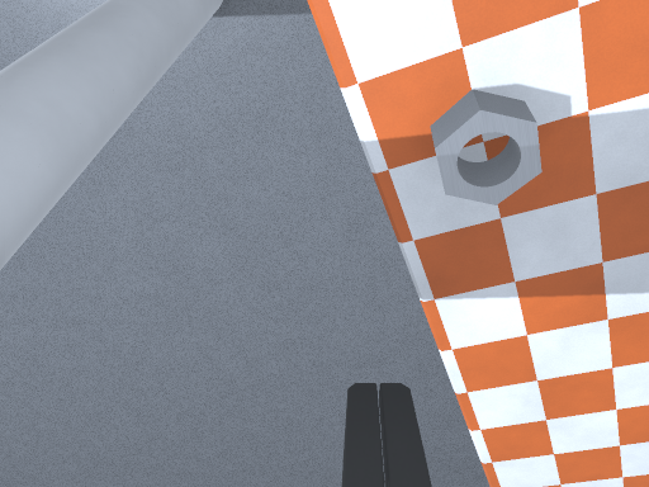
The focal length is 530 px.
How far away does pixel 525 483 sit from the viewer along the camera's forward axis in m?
0.40

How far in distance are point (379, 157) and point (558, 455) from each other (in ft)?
0.88

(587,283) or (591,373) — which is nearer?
(587,283)

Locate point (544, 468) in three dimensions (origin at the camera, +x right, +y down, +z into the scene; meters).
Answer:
(0.158, 0.161, 0.381)

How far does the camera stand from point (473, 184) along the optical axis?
0.22 meters

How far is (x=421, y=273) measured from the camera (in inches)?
10.84

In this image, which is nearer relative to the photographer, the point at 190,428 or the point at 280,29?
the point at 280,29

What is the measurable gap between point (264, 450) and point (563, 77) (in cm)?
152.9

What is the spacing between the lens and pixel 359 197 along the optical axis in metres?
0.99

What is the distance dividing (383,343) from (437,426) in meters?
0.36

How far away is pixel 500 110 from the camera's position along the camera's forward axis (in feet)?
0.66

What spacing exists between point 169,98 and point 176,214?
0.796ft

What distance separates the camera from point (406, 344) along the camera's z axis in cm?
123.1

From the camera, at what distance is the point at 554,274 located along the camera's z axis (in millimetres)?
270

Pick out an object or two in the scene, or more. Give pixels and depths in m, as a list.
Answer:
- nut [497, 169]: 0.224 m

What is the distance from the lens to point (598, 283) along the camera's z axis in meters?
0.27

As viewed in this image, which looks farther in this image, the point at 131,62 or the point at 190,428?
the point at 190,428

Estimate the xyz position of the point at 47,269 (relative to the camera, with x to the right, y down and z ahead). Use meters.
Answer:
(-0.605, 0.057, 1.160)
